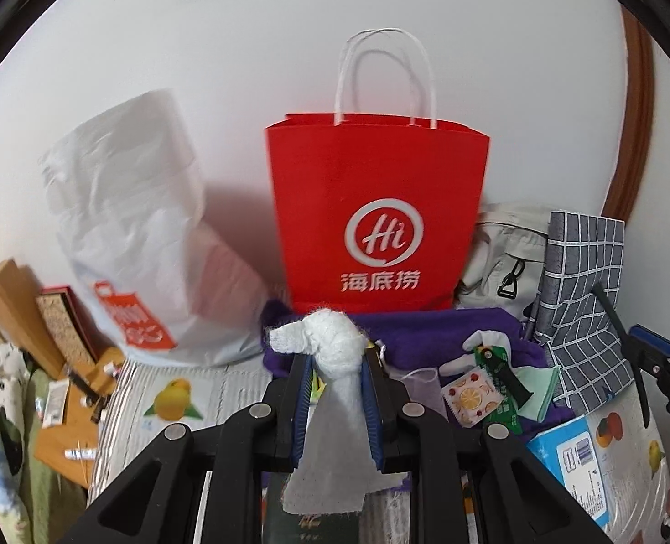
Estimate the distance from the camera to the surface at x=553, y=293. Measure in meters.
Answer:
0.290 m.
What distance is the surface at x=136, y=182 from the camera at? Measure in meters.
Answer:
0.167 m.
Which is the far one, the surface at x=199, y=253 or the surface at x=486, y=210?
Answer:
The surface at x=486, y=210.
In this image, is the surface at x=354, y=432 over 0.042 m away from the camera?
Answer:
Yep.
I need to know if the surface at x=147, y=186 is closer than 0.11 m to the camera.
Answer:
Nope.
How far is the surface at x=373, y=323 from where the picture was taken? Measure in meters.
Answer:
0.365 m.
